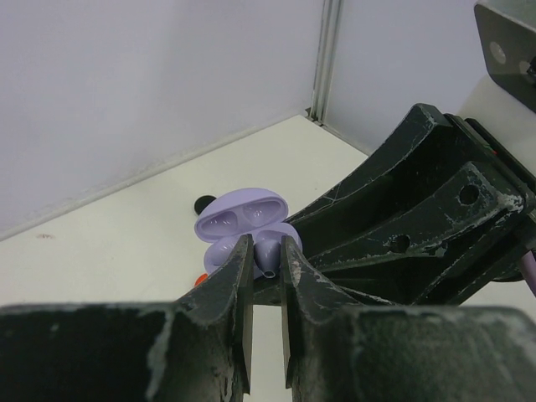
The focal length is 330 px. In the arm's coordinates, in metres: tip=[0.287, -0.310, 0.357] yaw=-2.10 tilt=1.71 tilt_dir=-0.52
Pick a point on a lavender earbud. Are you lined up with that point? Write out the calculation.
Lavender earbud: pixel (268, 266)
Going straight down, the gripper lands at: (267, 252)
Gap right in the picture ≈ 0.001 m
Gap up in the picture ≈ -0.004 m
Picture right, in the arm's axes = (cos(yaw), sin(yaw)) = (cos(-2.10), sin(-2.10)) = (-0.505, -0.863)
Picture up, in the arm's axes = (-sin(yaw), cos(yaw)) = (0.863, -0.505)
Move = gap right * picture right + gap up * picture up = 0.001 * (-0.505, -0.863) + (-0.004) * (0.863, -0.505) = (-0.004, 0.001) m
New position = tip + move = (0.287, -0.310) + (-0.004, 0.001) = (0.283, -0.309) m
Length of the move = sqrt((-0.004)^2 + 0.001^2) = 0.004 m
Lined up (within 0.02 m)? 0.004 < 0.02, so yes
